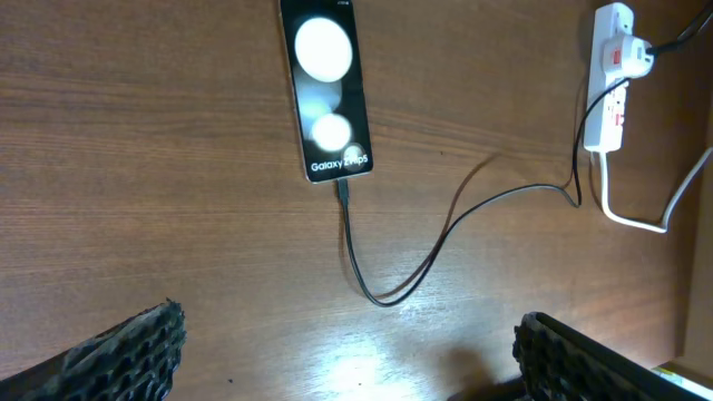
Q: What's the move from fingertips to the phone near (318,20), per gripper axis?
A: Roughly 1.4 in left, 3.0 in up and 11.5 in forward.
